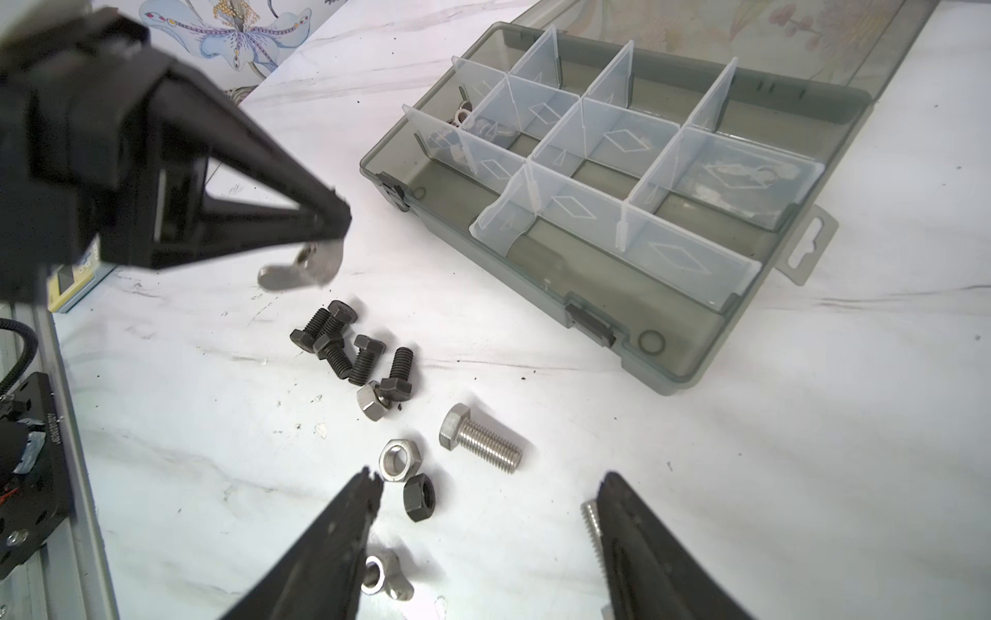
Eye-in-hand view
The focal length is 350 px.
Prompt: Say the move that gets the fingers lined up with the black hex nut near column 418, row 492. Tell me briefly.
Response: Go 4 centimetres left and 10 centimetres down.

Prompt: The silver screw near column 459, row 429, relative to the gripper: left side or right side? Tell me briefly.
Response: Going by the photo, left.

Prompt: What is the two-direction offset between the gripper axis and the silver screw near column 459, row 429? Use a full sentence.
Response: It's 1 centimetre left and 8 centimetres down in the gripper's frame.

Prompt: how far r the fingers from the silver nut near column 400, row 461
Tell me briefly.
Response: It measures 16 centimetres.

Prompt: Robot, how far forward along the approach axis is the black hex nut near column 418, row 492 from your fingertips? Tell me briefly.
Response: 7 centimetres ahead.

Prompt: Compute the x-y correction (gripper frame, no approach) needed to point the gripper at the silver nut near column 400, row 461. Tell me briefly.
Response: Shift 5 centimetres left and 11 centimetres down.

